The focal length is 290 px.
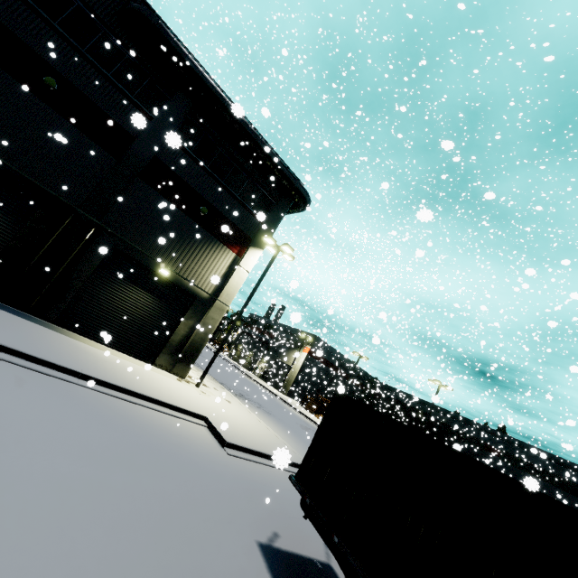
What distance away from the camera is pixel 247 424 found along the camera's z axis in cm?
1453

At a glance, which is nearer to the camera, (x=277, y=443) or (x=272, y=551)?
(x=272, y=551)

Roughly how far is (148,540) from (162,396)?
289 inches

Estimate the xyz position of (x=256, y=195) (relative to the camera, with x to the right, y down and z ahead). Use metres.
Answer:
(-2.13, -6.04, 18.67)

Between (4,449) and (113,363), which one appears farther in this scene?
(113,363)

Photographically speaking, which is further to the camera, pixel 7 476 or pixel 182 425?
pixel 182 425

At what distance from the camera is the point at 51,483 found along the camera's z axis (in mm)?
4758

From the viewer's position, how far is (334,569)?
685 centimetres

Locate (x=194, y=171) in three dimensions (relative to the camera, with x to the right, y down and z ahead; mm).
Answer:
(-5261, -6570, 16109)

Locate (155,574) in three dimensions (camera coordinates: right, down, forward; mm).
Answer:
(-1936, 4153, 4199)

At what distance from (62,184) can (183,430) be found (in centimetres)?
1180

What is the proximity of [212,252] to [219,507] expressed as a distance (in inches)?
514

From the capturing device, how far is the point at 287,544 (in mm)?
6805

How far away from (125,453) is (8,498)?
2809 mm

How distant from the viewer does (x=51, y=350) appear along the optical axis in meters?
9.75

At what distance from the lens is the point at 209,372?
89.3 ft

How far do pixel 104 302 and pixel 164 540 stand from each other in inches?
491

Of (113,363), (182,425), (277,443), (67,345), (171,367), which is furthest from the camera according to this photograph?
(171,367)

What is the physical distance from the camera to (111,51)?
13469 mm

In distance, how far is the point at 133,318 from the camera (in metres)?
15.3

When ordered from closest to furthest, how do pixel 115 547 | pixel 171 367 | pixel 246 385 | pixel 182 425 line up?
1. pixel 115 547
2. pixel 182 425
3. pixel 171 367
4. pixel 246 385

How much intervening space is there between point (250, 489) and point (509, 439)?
50518 mm

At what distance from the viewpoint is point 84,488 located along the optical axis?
5.06 meters
